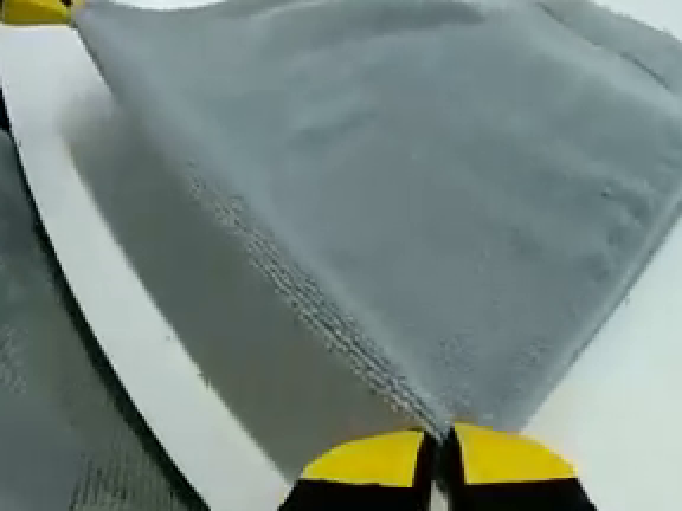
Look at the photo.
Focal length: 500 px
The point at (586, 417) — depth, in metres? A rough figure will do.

0.18 metres

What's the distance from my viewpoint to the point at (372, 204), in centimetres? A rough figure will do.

23 centimetres

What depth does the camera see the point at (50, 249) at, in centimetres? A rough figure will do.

27 centimetres

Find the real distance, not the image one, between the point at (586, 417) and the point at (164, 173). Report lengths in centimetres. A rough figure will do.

25 centimetres

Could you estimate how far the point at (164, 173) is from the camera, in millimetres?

276 millimetres

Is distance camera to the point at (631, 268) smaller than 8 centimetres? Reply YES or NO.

NO

